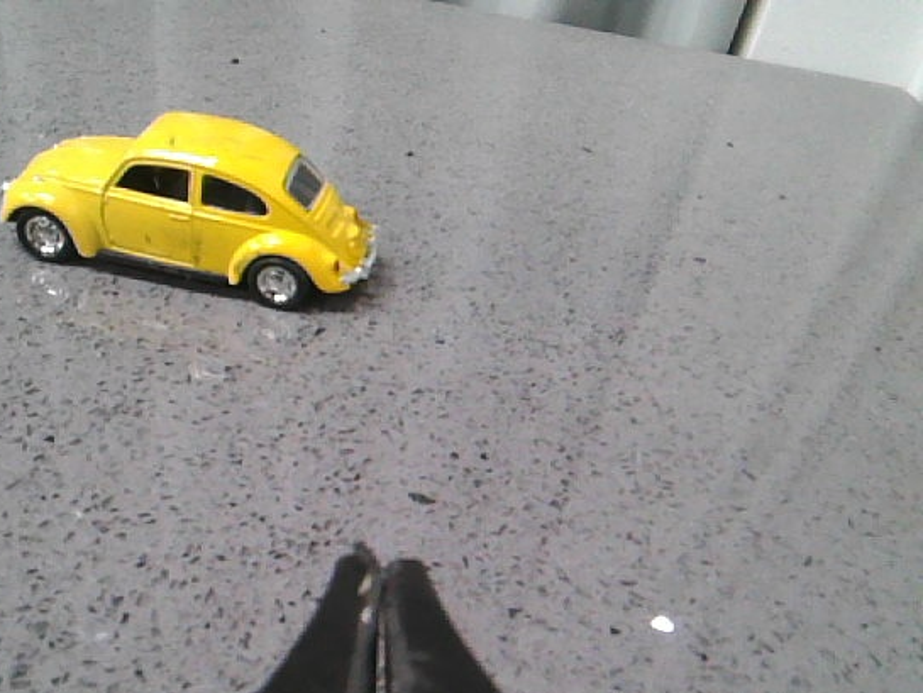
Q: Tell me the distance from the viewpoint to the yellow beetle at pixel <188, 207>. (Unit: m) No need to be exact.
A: 0.23 m
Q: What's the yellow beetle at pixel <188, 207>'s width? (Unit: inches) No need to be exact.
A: 2 in
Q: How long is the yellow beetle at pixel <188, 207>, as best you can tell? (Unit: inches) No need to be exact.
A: 4 in
